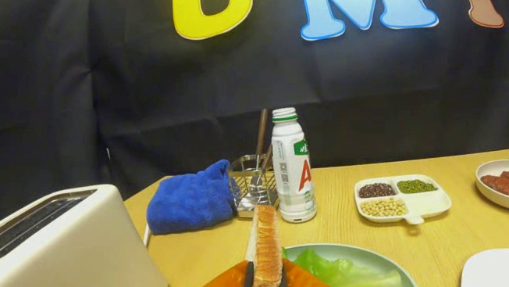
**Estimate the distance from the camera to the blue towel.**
44.1 cm

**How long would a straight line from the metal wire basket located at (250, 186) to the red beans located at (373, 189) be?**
23.5 cm

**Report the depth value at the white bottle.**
38.3 cm

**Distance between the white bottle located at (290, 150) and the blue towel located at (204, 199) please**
18.3 cm

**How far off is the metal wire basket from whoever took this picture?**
46.3 cm

